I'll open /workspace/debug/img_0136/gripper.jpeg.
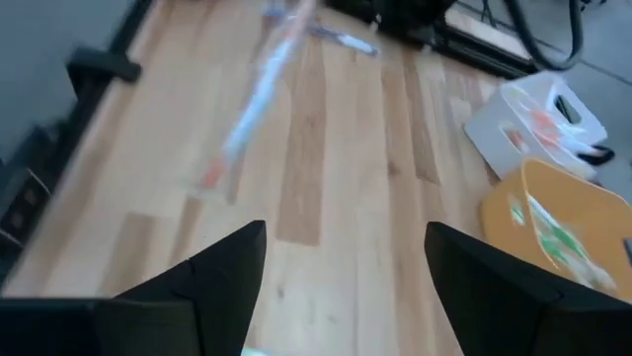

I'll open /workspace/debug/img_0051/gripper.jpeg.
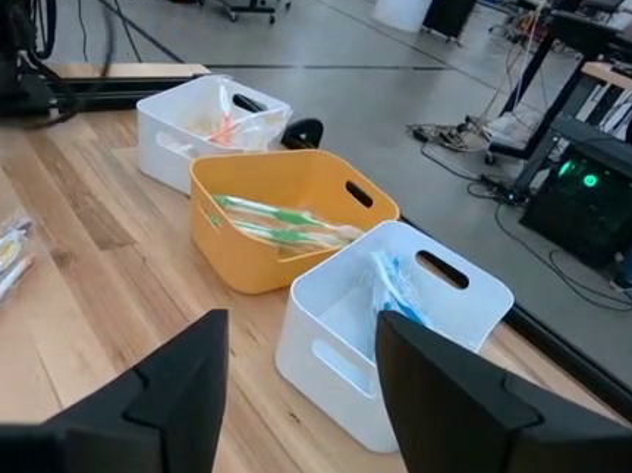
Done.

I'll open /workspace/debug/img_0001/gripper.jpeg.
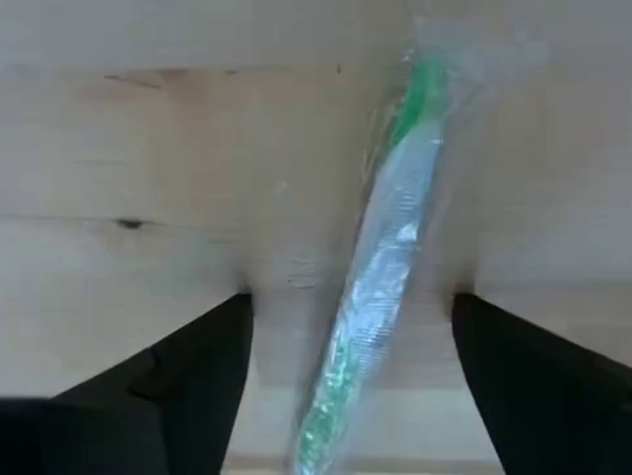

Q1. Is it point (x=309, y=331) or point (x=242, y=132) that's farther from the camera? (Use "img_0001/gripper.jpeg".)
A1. Point (x=309, y=331).

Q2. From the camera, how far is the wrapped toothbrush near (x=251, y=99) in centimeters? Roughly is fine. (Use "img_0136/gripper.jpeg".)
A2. Approximately 38 cm.

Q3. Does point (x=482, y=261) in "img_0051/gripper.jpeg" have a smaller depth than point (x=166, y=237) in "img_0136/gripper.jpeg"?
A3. No.

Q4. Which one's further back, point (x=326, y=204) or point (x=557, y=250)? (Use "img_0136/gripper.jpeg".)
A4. Point (x=557, y=250).

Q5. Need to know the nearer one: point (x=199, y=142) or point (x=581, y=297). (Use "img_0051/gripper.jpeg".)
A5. Point (x=199, y=142).

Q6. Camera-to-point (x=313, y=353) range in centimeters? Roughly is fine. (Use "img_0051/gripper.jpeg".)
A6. Approximately 36 cm.

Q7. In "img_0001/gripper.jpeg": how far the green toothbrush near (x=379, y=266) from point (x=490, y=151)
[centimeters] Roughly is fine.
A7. Approximately 3 cm.

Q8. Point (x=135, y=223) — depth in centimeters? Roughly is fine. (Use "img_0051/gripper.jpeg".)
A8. Approximately 49 cm.

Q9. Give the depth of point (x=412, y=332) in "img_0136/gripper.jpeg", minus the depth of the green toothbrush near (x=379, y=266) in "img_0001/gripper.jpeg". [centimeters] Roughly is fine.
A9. 24 cm.

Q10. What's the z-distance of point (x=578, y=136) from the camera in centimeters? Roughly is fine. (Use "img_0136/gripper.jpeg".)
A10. Approximately 50 cm.

